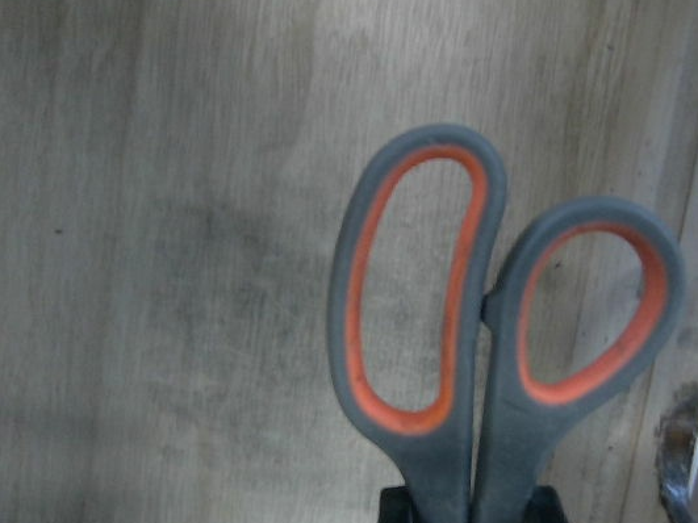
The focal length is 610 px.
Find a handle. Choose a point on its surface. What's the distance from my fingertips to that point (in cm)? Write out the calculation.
Where the fingertips would meet: at (467, 522), depth ≈ 16.0 cm
Handle: at (426, 442), depth ≈ 14.0 cm
Ahead = object depth − fingertip depth = 14.0 − 16.0 = -2.0 cm
Right of the fingertips ≈ -1.1 cm
Down from the fingertips ≈ -2.6 cm
Distance = √(ahead² + right² + down²) = √((-2.0)² + (-1.1)² + (-2.6)²) = 3.5 cm
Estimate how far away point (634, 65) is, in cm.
20.0
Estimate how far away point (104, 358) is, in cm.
19.8
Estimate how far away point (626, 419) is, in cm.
18.5
